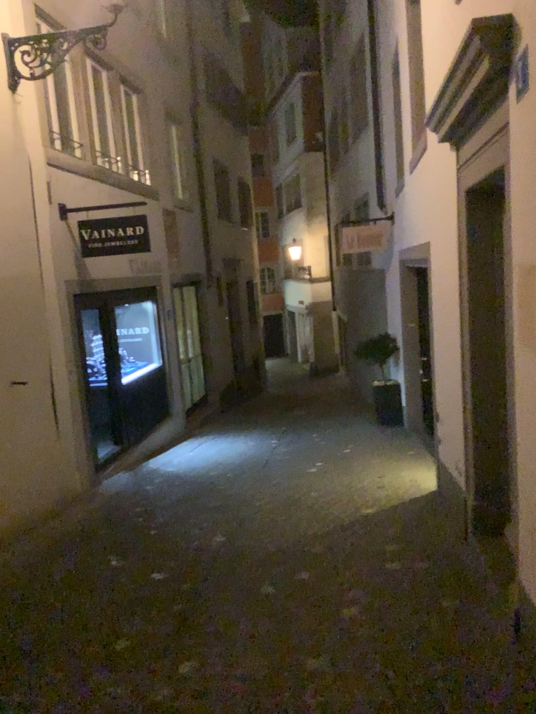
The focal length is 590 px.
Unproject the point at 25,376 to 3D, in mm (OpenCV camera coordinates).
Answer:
(-1950, 221, 4738)

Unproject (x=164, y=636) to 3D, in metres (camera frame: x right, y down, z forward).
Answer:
(-0.54, 1.51, 3.08)

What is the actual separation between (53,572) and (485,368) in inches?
124

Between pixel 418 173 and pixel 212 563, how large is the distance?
325cm

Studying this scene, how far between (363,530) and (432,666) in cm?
185

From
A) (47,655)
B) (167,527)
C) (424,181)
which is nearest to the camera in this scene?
(47,655)

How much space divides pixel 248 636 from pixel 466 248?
8.81 feet

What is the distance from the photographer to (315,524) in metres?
4.73

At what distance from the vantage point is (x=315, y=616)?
319 centimetres

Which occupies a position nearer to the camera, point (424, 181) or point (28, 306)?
point (424, 181)

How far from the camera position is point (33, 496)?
4.73 m

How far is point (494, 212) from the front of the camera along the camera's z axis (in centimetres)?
362

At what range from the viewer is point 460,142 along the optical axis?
3.16 m

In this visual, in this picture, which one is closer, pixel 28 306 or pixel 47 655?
pixel 47 655

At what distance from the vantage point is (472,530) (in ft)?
13.6

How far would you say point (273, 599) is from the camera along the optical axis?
344 centimetres

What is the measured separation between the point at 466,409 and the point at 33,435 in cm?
338

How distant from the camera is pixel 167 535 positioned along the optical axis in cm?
456

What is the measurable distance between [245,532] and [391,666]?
2099 mm

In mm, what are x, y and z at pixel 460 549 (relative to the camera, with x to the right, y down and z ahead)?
(1299, 1343, 3934)

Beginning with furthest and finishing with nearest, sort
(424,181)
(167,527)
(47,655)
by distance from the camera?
(167,527) → (424,181) → (47,655)

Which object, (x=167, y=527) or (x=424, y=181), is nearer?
(x=424, y=181)

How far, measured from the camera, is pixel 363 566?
3.83 metres
